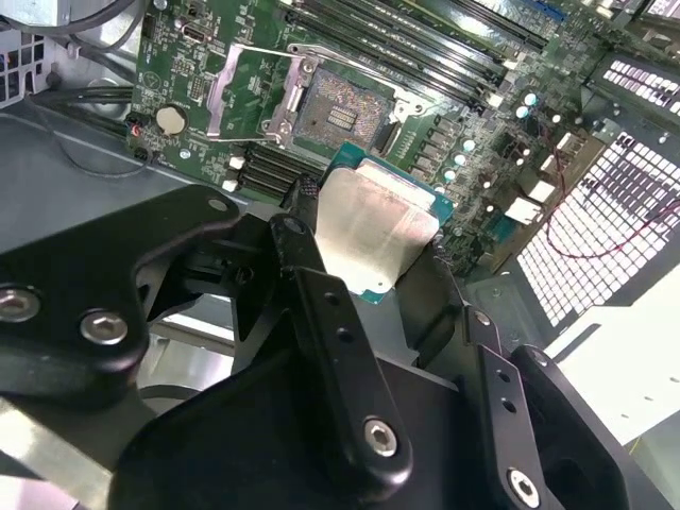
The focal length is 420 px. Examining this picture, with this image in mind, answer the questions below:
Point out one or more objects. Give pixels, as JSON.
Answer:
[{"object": "cpu cover", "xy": [217, 101]}]

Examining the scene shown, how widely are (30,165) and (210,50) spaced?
5.48 inches

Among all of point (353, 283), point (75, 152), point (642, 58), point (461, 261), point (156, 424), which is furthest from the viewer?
point (461, 261)

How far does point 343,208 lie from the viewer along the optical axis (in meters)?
0.138

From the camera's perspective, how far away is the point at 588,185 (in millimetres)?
279

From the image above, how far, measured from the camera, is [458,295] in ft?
0.396

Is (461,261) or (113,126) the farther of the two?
(461,261)

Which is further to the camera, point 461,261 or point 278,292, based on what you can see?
point 461,261

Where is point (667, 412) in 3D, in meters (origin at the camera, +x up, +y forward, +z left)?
(-0.193, 0.503, -0.398)

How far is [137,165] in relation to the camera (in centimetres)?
31.7

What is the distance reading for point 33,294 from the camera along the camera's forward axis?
0.204ft

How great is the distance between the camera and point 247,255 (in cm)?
10.3

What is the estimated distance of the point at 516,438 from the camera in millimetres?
74

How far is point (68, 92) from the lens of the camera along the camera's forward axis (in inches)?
11.86

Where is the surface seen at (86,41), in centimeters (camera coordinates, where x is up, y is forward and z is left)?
(14.7, 29.1, 17.5)

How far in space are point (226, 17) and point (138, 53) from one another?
0.067 m

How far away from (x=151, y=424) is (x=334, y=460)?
0.027 m

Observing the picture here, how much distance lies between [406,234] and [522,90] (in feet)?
0.684
